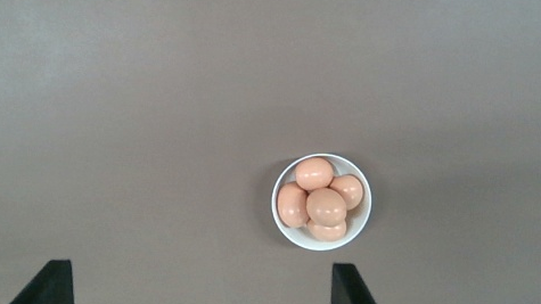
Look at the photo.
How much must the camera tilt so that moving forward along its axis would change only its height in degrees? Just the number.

12

